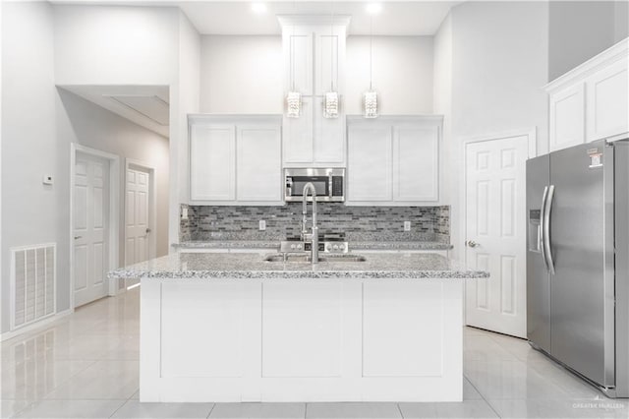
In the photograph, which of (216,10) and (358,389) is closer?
(358,389)

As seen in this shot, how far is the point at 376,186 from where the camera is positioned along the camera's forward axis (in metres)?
4.81

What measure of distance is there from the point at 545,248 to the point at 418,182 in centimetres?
189

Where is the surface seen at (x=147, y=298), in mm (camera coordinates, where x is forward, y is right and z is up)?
(2432, -1035, -553)

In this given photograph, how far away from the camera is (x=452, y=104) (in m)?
4.47

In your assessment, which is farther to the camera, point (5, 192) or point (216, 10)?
point (216, 10)

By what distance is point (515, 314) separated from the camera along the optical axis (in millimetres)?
3938

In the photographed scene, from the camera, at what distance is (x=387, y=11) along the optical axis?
14.9ft

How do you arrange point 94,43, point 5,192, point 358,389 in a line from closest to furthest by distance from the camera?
1. point 358,389
2. point 5,192
3. point 94,43

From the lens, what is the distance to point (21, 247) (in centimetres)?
391

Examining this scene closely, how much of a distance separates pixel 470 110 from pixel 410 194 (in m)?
1.16

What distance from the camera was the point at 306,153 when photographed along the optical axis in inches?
185

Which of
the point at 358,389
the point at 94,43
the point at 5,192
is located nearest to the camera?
the point at 358,389

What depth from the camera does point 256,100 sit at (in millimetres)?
5195

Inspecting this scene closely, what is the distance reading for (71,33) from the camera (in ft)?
14.5

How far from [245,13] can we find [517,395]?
4617 millimetres

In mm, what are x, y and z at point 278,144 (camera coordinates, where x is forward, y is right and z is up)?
(4809, -441, 803)

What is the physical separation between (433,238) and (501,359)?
1.98m

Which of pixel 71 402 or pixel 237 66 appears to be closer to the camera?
pixel 71 402

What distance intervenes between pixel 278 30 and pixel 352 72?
1.09 metres

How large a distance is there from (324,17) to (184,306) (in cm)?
374

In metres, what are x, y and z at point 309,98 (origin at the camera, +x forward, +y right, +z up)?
(4.68, -0.06, 1.32)

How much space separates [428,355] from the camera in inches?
95.6
